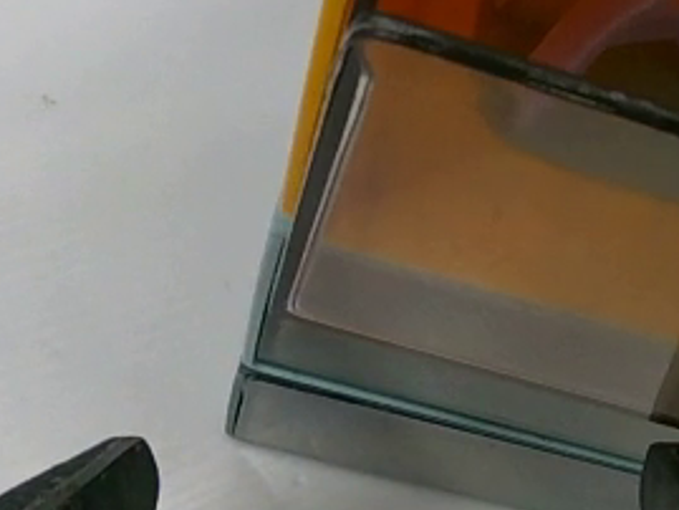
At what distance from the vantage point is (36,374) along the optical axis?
28.0 centimetres

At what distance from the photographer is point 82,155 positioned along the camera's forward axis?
30.6 centimetres

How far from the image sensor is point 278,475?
28.0cm

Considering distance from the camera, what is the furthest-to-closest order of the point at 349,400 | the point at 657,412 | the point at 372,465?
the point at 372,465 > the point at 349,400 > the point at 657,412

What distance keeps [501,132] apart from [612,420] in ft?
0.323

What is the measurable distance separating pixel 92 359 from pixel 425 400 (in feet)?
0.402

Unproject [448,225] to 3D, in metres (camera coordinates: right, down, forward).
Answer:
(0.014, -0.003, 0.122)

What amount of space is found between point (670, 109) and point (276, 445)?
0.655 feet

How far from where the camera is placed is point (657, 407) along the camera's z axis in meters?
0.169

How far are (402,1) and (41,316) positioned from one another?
0.222 m

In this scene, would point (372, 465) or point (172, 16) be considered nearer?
point (372, 465)

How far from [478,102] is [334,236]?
0.126 ft

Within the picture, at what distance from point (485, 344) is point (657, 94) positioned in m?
0.074

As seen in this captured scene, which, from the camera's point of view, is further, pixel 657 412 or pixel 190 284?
pixel 190 284

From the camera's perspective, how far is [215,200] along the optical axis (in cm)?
30.7

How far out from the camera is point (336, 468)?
0.283 meters

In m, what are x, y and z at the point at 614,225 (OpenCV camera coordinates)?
(0.032, -0.003, 0.114)

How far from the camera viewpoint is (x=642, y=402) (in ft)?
0.552

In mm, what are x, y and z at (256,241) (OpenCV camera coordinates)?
(-25, -4, 304)

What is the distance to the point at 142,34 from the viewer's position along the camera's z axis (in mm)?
323

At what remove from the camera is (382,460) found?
0.855 ft

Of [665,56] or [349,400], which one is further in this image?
[349,400]

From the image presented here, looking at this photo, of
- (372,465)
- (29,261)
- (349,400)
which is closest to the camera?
(349,400)
